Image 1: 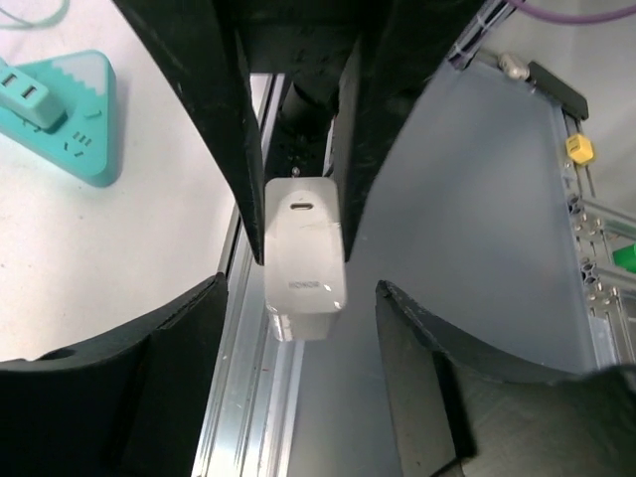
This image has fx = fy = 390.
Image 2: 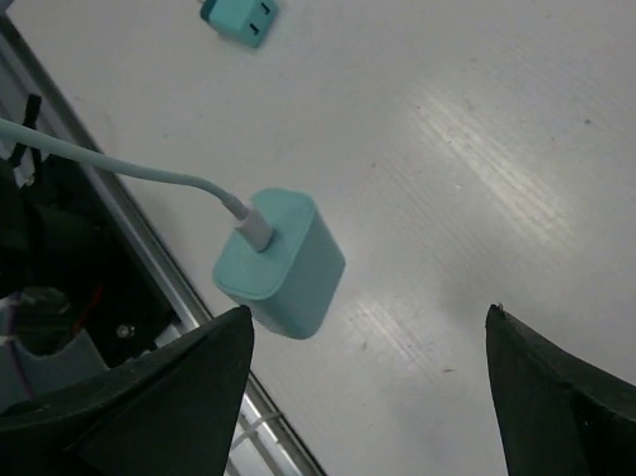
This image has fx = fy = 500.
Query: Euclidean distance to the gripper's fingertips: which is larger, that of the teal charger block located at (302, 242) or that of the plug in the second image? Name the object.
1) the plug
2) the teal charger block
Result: 1
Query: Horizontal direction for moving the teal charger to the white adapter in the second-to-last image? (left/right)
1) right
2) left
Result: 1
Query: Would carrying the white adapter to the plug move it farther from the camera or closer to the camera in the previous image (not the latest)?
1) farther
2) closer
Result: 1
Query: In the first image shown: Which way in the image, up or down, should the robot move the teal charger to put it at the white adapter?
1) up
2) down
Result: 2
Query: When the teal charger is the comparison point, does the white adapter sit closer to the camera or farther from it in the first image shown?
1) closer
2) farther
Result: 1
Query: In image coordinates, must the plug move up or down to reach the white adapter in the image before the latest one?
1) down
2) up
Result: 1
